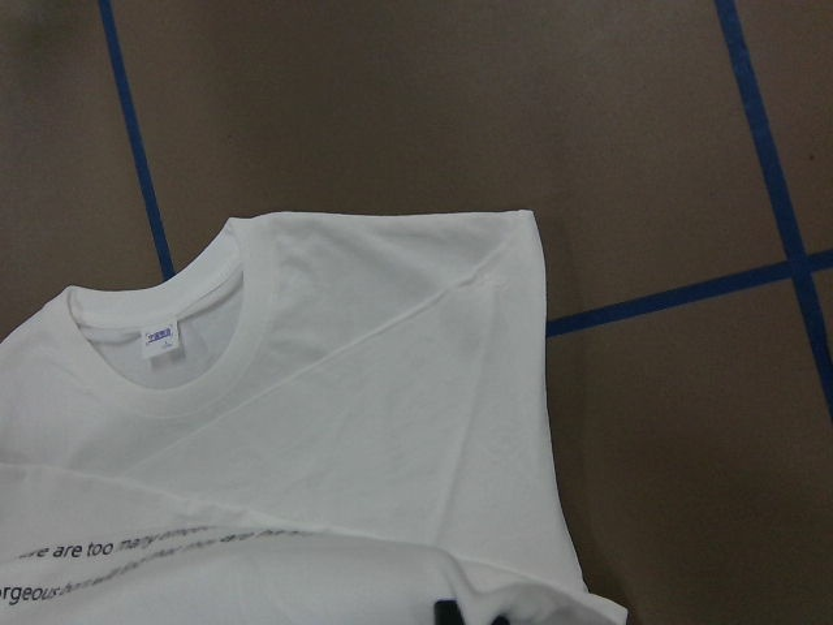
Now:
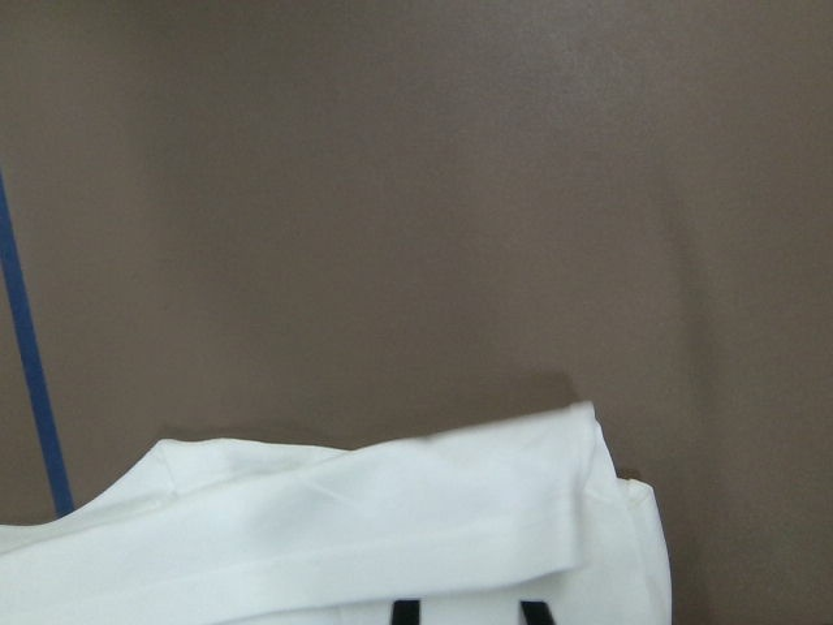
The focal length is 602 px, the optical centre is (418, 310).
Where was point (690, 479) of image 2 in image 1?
[562, 210]
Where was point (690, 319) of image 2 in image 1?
[558, 106]
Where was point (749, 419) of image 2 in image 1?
[598, 167]
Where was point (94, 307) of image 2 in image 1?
[184, 143]
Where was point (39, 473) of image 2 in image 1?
[152, 255]
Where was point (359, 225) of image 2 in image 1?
[349, 70]
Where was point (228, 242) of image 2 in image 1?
[267, 90]
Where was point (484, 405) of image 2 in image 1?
[431, 176]
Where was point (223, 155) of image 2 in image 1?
[262, 35]
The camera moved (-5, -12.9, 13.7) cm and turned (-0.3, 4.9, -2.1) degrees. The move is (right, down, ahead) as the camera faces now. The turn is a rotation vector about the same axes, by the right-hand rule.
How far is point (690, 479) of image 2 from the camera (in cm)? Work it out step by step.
Same point in image 1: (562, 210)
Lens distortion: small
With the camera's turn undone = (562, 210) rotated by (0.3, -4.9, 2.1) degrees = (512, 213)
Disparity in y = 213 - 479 = -266 px
Pixels from centre = 213 - 310 = -97 px
Depth = (focal length * move down - pixels from centre * move ahead) / disparity = (602 * (-12.9) - (-97) * 13.7) / (-266) = (-7765.8 - (-1328.9)) / (-266) = -6436.9 / (-266) = 24.2 cm
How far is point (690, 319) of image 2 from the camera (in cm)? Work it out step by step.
Same point in image 1: (558, 106)
Lens distortion: small
With the camera's turn undone = (558, 106) rotated by (0.3, -4.9, 2.1) degrees = (512, 110)
Disparity in y = 110 - 319 = -209 px
Pixels from centre = 110 - 310 = -200 px
Depth = (focal length * move down - pixels from centre * move ahead) / disparity = (602 * (-12.9) - (-200) * 13.7) / (-209) = (-7765.8 - (-2740)) / (-209) = -5025.8 / (-209) = 24.0 cm
